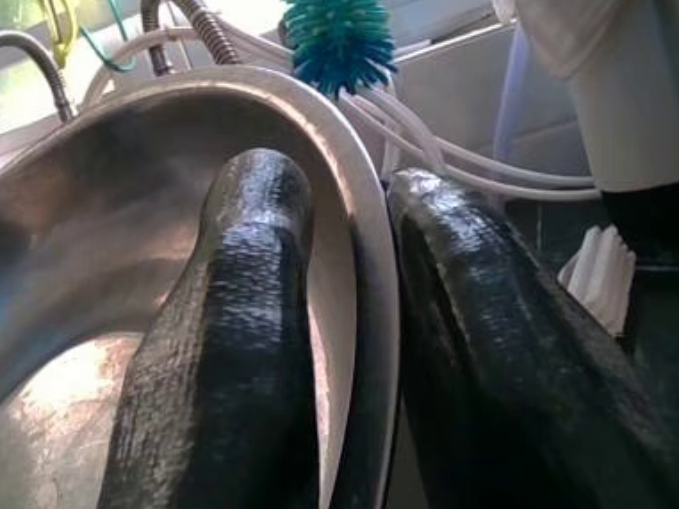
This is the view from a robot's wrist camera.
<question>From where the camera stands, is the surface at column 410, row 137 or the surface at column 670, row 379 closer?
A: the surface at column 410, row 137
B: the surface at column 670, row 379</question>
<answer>B: the surface at column 670, row 379</answer>
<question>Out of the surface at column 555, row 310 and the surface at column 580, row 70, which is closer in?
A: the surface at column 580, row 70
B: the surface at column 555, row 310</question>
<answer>B: the surface at column 555, row 310</answer>
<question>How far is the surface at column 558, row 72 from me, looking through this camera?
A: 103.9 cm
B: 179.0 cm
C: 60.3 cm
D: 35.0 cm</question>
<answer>D: 35.0 cm</answer>
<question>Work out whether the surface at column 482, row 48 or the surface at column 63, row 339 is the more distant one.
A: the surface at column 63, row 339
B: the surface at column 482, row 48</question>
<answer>B: the surface at column 482, row 48</answer>
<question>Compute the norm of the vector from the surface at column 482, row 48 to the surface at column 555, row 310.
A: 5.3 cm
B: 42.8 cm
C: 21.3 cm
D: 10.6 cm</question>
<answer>B: 42.8 cm</answer>
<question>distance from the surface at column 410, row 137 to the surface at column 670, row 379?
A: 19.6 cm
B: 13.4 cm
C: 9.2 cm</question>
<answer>A: 19.6 cm</answer>
